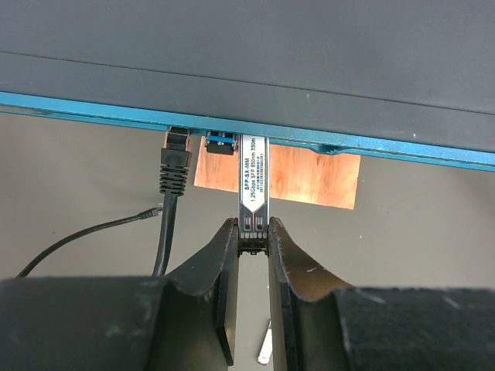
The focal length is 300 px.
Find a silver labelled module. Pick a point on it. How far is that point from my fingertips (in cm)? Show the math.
Where the fingertips would meet: pixel (253, 224), depth ~ 14.9 cm
Silver labelled module: pixel (253, 147), depth ~ 13.6 cm
Ahead = object depth - fingertip depth = 13.6 - 14.9 = -1.3 cm
Right of the fingertips ~ 0.0 cm
Down from the fingertips ~ -3.7 cm
Straight-line distance = sqrt(ahead**2 + right**2 + down**2) = sqrt((-1.3)**2 + 0.0**2 + (-3.7)**2) = 3.9 cm
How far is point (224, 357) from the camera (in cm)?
8.0
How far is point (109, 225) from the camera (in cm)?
38.7
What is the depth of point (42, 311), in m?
0.032
